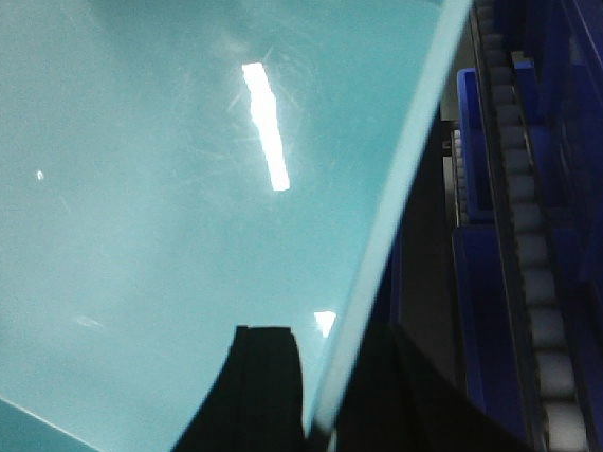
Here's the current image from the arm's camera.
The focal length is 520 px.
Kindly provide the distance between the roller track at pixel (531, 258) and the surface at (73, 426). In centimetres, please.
36.2 centimetres.
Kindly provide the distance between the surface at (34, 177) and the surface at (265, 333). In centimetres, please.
16.2 centimetres.
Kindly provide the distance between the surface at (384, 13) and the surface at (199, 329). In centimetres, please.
14.0 centimetres.
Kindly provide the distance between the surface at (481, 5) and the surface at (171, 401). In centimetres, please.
60.6 centimetres.
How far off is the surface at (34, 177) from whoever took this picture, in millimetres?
221 millimetres.
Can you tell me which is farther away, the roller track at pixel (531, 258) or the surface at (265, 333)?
The roller track at pixel (531, 258).
